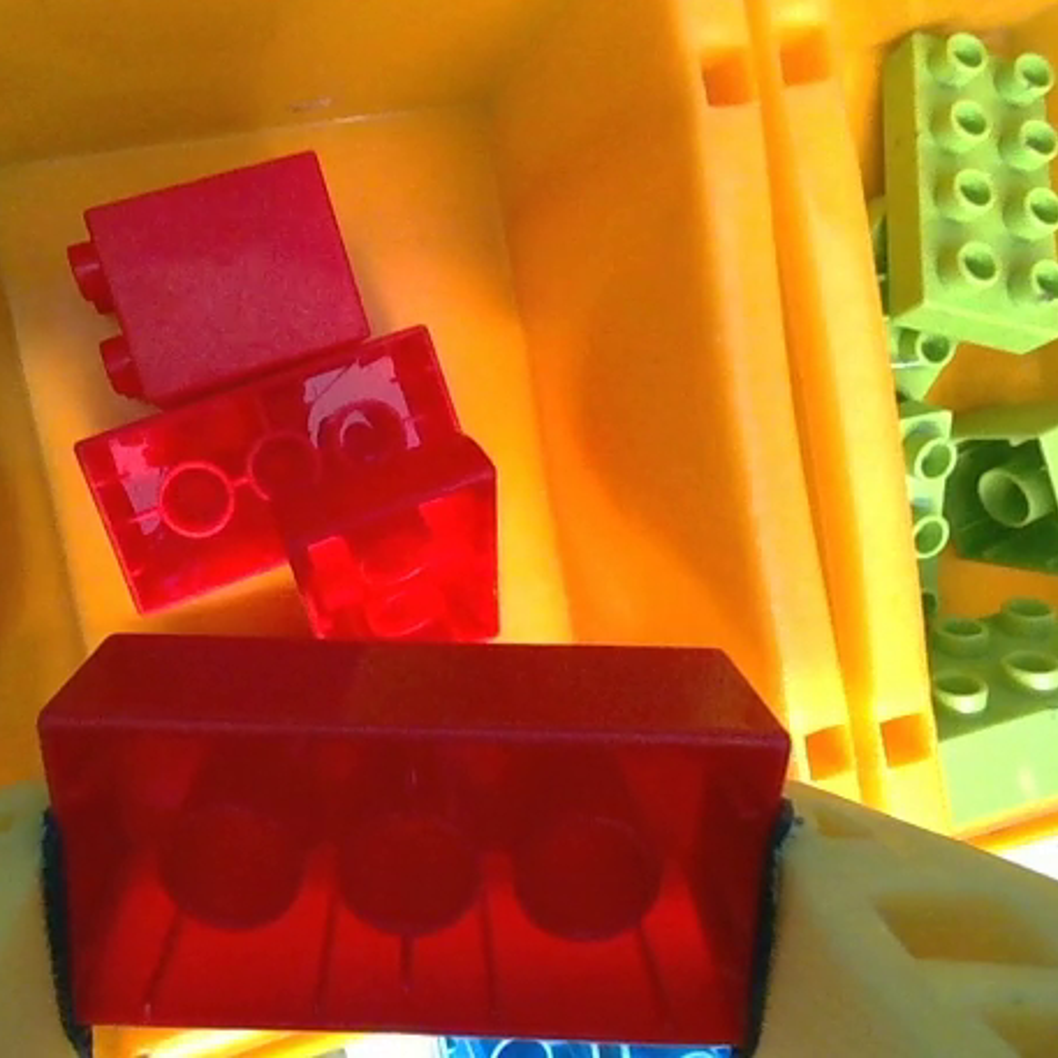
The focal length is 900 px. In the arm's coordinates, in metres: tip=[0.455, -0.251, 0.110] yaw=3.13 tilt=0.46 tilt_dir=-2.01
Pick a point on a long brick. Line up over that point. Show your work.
Long brick: at (401, 758)
Spot straight below the gripper: (412, 832)
Error right in the picture ≈ -0.005 m
Error up in the picture ≈ 0.015 m
Picture right, in the arm's axes = (cos(yaw), sin(yaw)) = (cos(3.13), sin(3.13)) = (-1.000, 0.012)
Picture up, in the arm's axes = (-sin(yaw), cos(yaw)) = (-0.012, -1.000)
Move = error right × picture right + error up × picture up = -0.005 × (-1.000, 0.012) + 0.015 × (-0.012, -1.000) = (0.005, -0.015) m
Target = tip + move = (0.455, -0.251) + (0.005, -0.015) = (0.460, -0.266) m
Distance to move = √(0.005² + (-0.015)²) = 0.016 m
Lined up before moving (within 0.02 m)? 0.016 < 0.02, so yes
